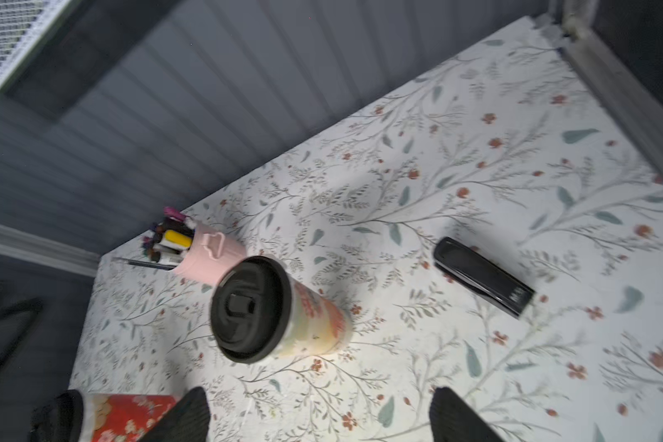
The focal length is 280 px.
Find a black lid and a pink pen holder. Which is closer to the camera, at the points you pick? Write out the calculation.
Black lid: pixel (251, 302), depth ≈ 23.7 cm
Pink pen holder: pixel (215, 253), depth ≈ 46.8 cm
Depths: 23.7 < 46.8
Answer: black lid
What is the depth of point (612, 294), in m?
0.269
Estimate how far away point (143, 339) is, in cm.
60.6
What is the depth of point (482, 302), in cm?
32.0
